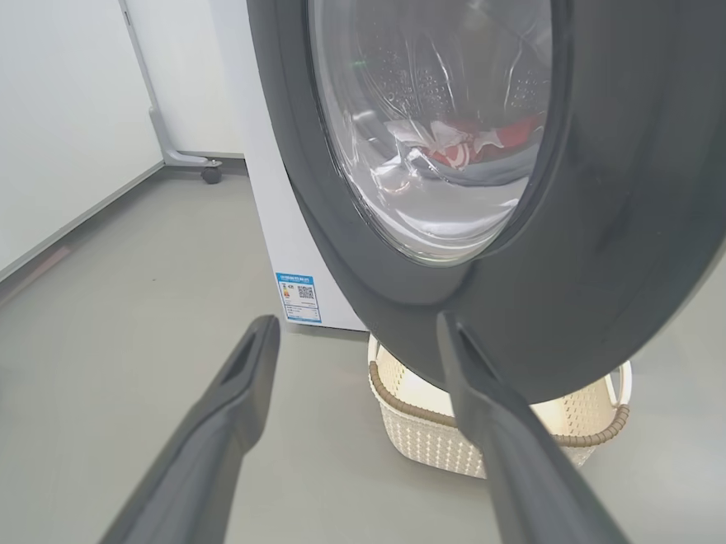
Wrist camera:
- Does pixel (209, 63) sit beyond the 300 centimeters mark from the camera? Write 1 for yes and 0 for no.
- 0
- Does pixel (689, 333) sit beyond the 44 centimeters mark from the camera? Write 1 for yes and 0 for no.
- 1
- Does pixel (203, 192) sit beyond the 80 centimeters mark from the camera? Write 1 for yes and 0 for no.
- 1
